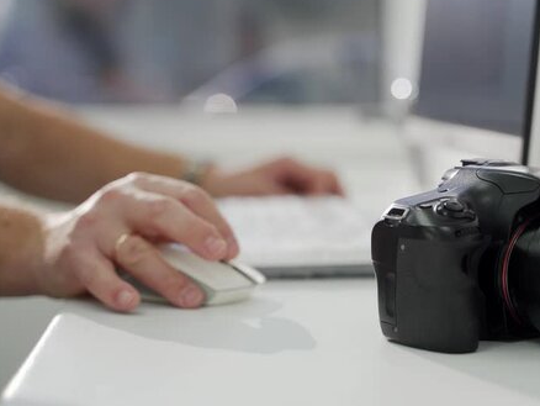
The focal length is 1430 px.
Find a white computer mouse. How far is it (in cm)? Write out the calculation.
Position in the image: (207, 278)
Edge pixels: (125, 275), (264, 281)
Size in pixels = √((264 - 125)² + (281 - 275)²) = 139 px
True size ≈ 9.0 cm
Distance = focal length × true size / size in pixels = 1430 × 9.0 / 139 = 92.6 cm
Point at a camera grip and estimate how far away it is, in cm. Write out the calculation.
Position in the image: (437, 295)
Edge pixels: (432, 240), (441, 351)
Size in pixels = √((441 - 432)² + (351 - 240)²) = 111 px
True size ≈ 6.1 cm
Distance = focal length × true size / size in pixels = 1430 × 6.1 / 111 = 78.6 cm
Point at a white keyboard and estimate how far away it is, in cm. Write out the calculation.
Position in the image: (301, 236)
Edge pixels: (228, 222), (369, 248)
Size in pixels = √((369 - 228)² + (248 - 222)²) = 143 px
True size ≈ 11.4 cm
Distance = focal length × true size / size in pixels = 1430 × 11.4 / 143 = 114.0 cm
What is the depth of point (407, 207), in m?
0.79
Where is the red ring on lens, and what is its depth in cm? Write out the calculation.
Position in the image: (507, 269)
Edge pixels: (513, 319), (518, 226)
Size in pixels = √((518 - 513)² + (319 - 226)²) = 93 px
True size ≈ 5.1 cm
Distance = focal length × true size / size in pixels = 1430 × 5.1 / 93 = 78.4 cm
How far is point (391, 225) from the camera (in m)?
0.79
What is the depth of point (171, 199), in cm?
93.2
